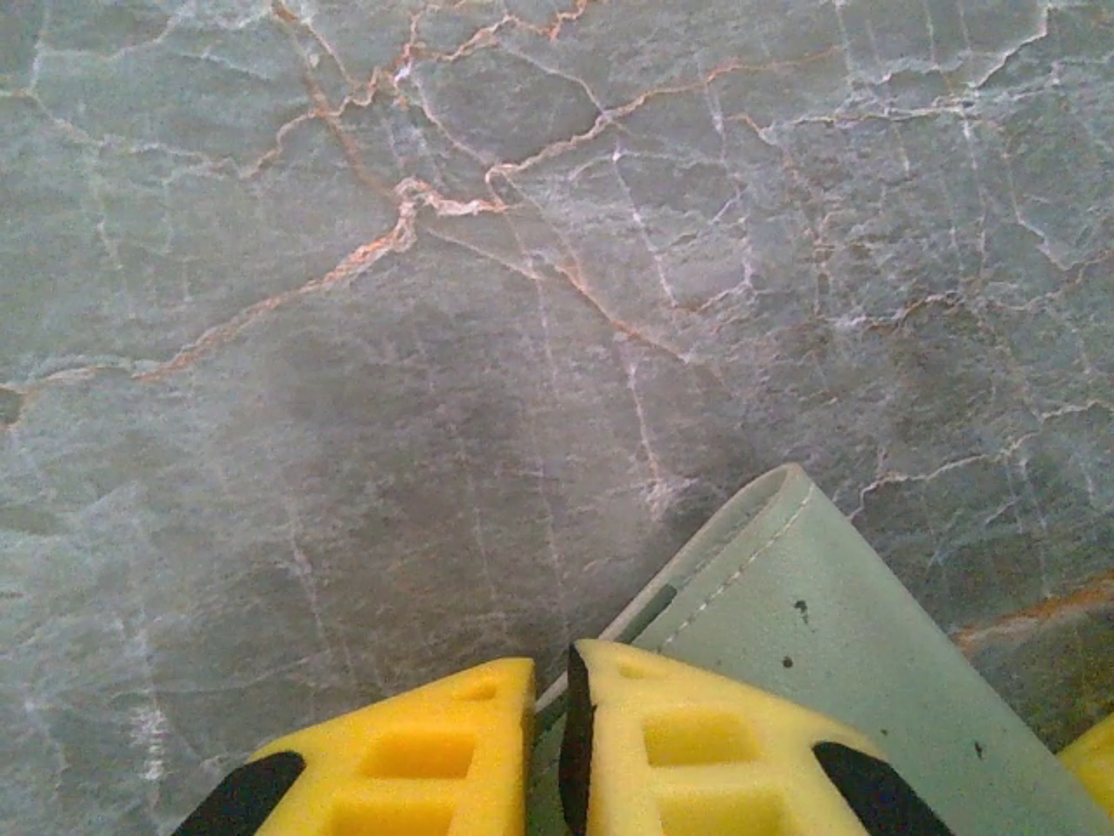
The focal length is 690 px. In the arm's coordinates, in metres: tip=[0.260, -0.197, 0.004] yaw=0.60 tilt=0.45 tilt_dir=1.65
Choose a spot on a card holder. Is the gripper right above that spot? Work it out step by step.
Card holder: pixel (818, 610)
Where the gripper would land: (550, 659)
Error right in the image ≈ 0.033 m
Error up in the image ≈ 0.009 m
Image right, in the arm's axes = (cos(yaw), sin(yaw)) = (cos(0.60), sin(0.60)) = (0.825, 0.565)
Image up, in the arm's axes = (-sin(yaw), cos(yaw)) = (-0.565, 0.825)
Move = error right × image right + error up × image up = 0.033 × (0.825, 0.565) + 0.009 × (-0.565, 0.825) = (0.022, 0.026) m
Goal = tip + move = (0.260, -0.197) + (0.022, 0.026) = (0.282, -0.171) m
Distance to move = √(0.022² + 0.026²) = 0.034 m
Lined up (within 0.02 m)? 0.034 ≥ 0.02, so no
